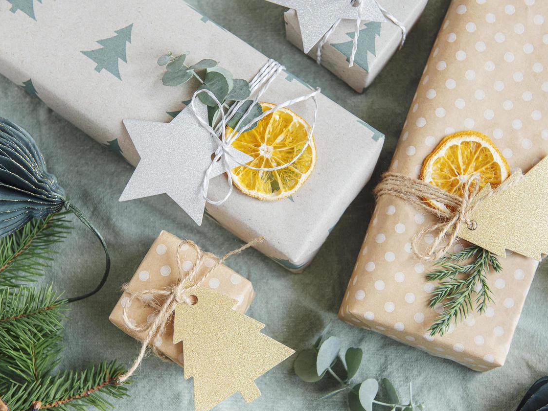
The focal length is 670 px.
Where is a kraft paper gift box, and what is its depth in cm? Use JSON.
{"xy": [168, 275], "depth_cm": 38.7}
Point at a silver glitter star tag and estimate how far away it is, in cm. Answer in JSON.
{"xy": [175, 160], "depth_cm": 37.3}
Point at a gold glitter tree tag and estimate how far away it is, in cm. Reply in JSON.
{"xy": [222, 349], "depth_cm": 37.6}
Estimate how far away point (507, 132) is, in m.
0.391
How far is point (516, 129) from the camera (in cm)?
39.1
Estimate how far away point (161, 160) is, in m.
0.373
